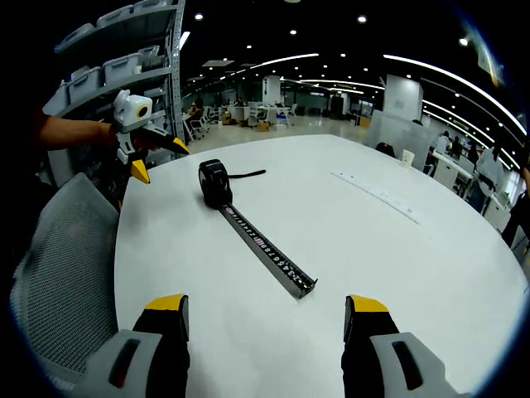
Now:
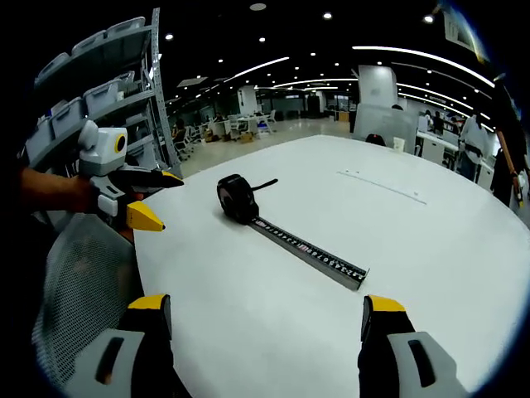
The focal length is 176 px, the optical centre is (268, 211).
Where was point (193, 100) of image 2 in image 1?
[217, 81]
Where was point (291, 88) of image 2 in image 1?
[317, 85]
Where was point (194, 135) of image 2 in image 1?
[212, 116]
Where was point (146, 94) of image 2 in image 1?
[163, 71]
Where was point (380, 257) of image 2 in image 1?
[341, 271]
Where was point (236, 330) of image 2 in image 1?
hidden
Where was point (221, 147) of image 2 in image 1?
[237, 131]
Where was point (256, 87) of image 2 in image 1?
[282, 78]
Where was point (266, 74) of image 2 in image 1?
[293, 67]
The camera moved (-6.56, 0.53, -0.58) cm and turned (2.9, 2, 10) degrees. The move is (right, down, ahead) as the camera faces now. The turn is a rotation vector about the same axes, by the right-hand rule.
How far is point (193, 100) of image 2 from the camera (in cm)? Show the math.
Match in image 1: (217, 81)
Lens distortion: too large to triangulate
Depth ≈ 476.1 cm
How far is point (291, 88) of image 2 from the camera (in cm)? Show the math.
Match in image 1: (317, 85)
Lens distortion: too large to triangulate
Depth ≈ 488.6 cm
